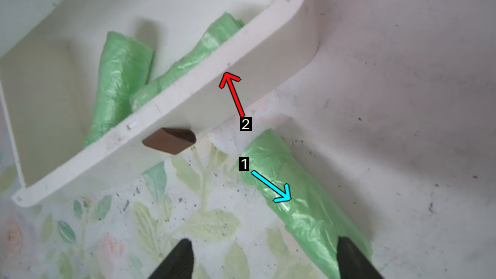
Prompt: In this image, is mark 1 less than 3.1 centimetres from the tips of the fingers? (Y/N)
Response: N.

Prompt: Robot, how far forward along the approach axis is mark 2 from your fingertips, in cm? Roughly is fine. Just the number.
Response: 7

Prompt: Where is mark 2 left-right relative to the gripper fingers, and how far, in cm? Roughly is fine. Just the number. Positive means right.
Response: -2

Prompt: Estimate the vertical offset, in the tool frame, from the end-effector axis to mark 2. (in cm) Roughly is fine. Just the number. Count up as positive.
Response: +5

